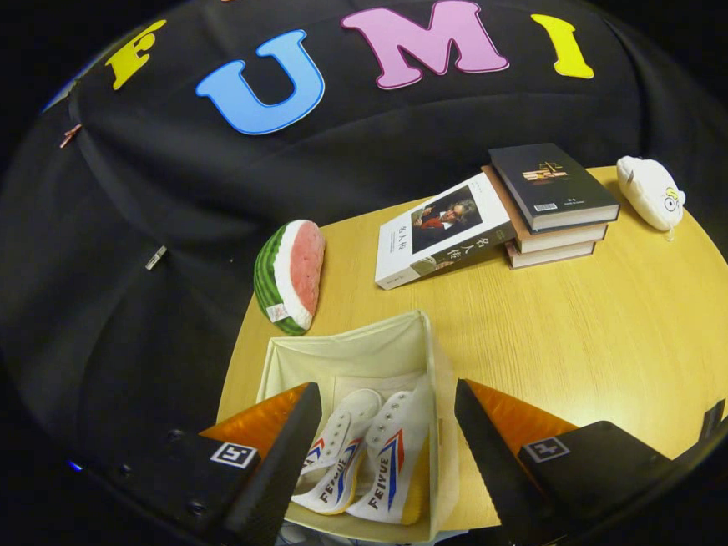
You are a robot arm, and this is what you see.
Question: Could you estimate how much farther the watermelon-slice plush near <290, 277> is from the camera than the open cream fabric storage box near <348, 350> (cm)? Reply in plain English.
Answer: With the open cream fabric storage box near <348, 350> set to zero depth, the watermelon-slice plush near <290, 277> sits at 21.3 cm.

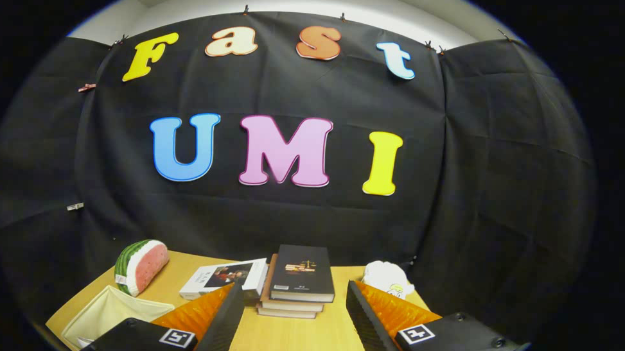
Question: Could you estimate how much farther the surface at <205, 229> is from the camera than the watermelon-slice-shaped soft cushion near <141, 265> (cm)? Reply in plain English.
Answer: With the watermelon-slice-shaped soft cushion near <141, 265> set to zero depth, the surface at <205, 229> sits at 35.3 cm.

